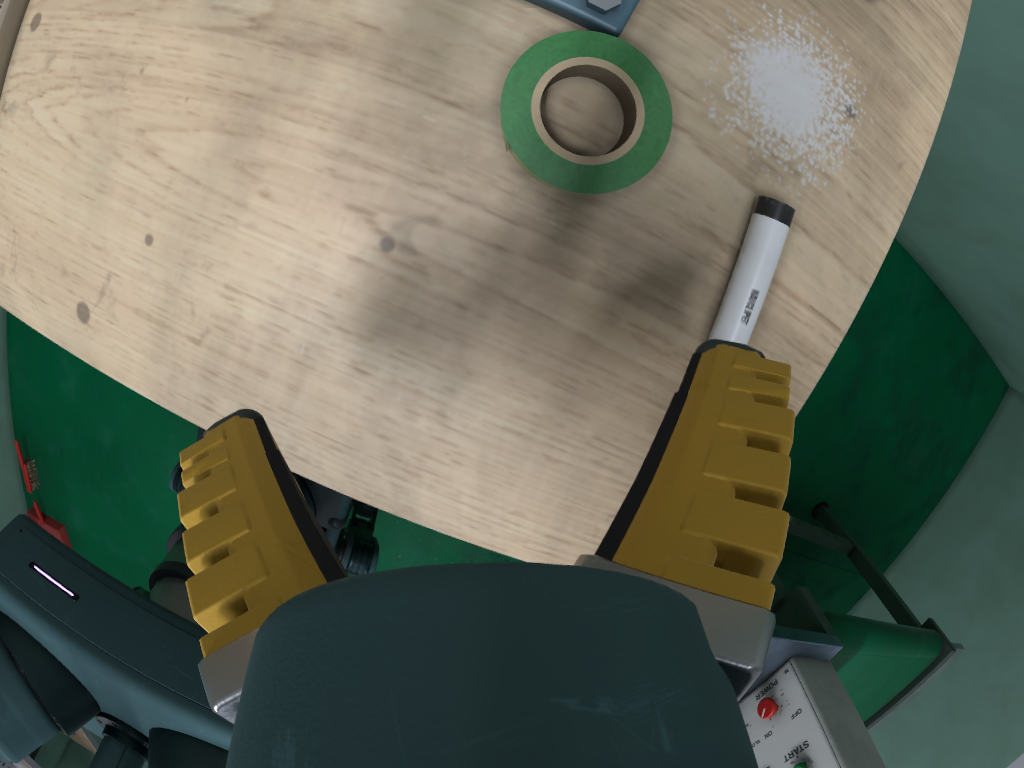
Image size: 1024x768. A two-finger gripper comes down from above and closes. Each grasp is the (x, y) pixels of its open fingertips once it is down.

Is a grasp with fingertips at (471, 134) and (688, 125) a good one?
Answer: Yes

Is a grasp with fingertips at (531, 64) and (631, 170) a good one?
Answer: No

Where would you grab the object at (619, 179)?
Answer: [[503, 42], [656, 195]]

